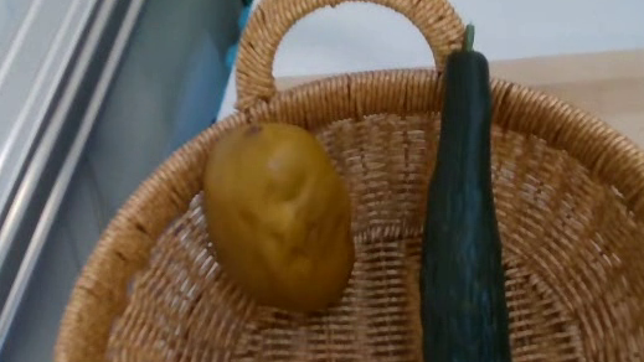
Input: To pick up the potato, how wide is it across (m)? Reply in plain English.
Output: Somewhere near 0.063 meters.
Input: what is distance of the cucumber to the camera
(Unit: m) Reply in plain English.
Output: The cucumber sits about 0.295 meters away.
